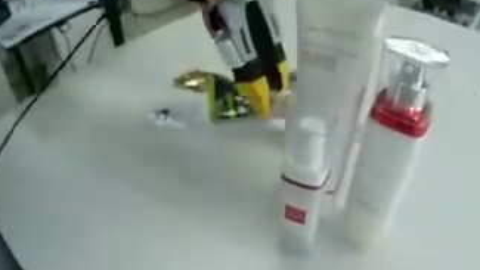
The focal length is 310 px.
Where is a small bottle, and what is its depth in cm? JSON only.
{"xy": [303, 165], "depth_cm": 18.5}
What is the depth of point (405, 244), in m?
0.24
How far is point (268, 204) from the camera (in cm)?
28.8
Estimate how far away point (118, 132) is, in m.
0.39
